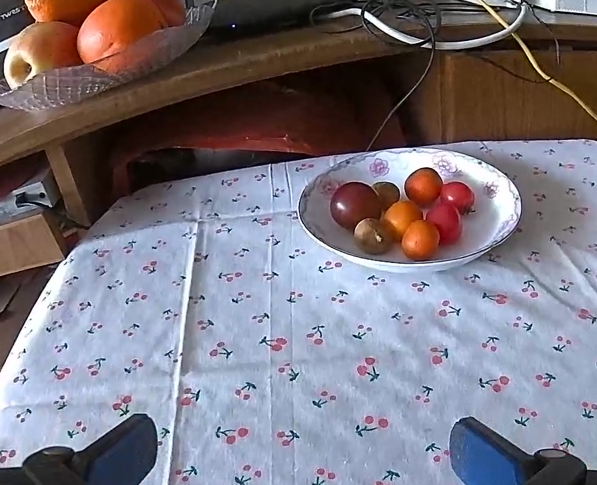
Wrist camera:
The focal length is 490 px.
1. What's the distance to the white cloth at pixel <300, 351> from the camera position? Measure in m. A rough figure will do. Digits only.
0.31
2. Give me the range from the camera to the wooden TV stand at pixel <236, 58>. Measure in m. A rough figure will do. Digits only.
0.43
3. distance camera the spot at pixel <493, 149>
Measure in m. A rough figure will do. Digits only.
0.48
